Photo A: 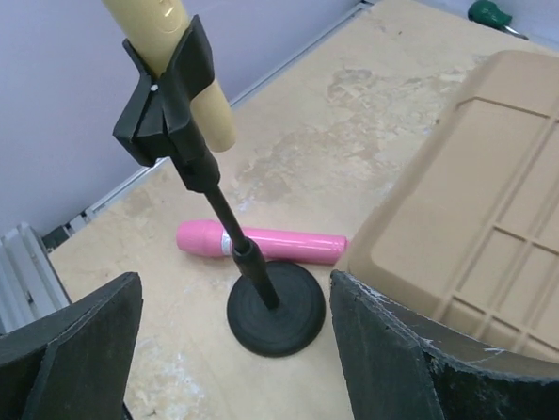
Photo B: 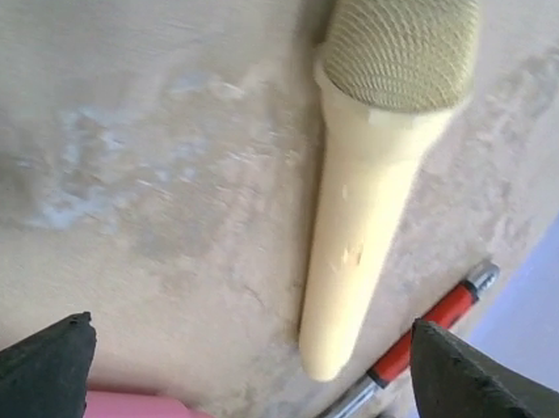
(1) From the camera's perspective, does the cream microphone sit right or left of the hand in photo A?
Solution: left
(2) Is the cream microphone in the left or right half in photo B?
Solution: right
